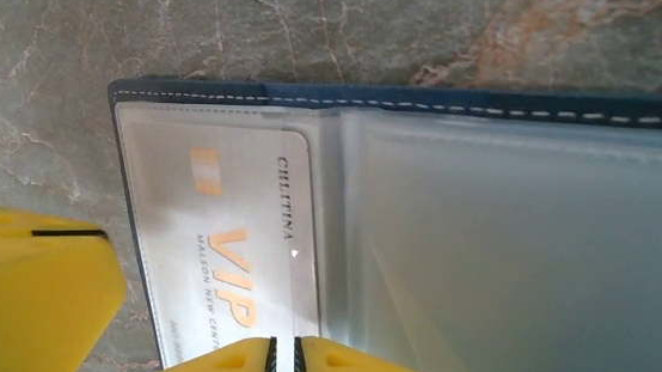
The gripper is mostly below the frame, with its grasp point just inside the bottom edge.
> Looking at this photo, what's the depth of the pale grey credit card, in centimeters? Round it. Return JSON.
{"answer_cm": 11}
> Tell me whether the hand should shift up or down, as the wrist camera sees it, to point at the pale grey credit card. Return JSON.
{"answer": "up"}
> does the tool need to go right to center on the pale grey credit card
Return JSON.
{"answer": false}
